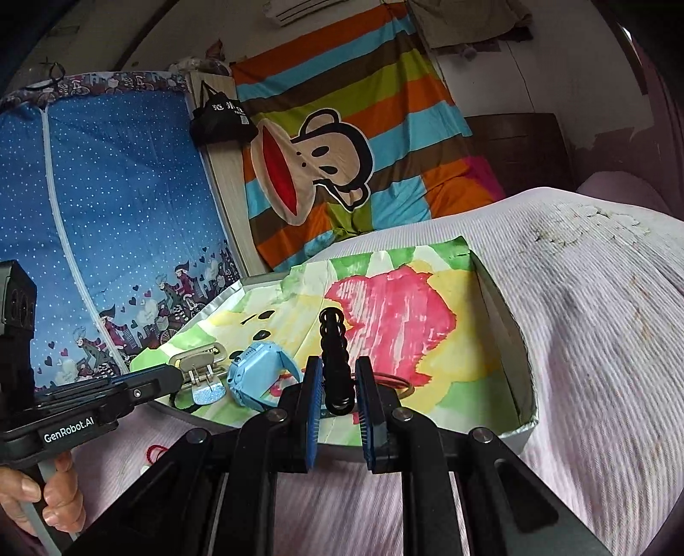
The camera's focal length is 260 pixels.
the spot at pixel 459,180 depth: 105.1 cm
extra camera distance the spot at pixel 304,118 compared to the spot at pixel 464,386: 111.8 cm
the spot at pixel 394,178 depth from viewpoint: 117.9 cm
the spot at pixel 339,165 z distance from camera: 129.5 cm
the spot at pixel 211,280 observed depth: 101.2 cm
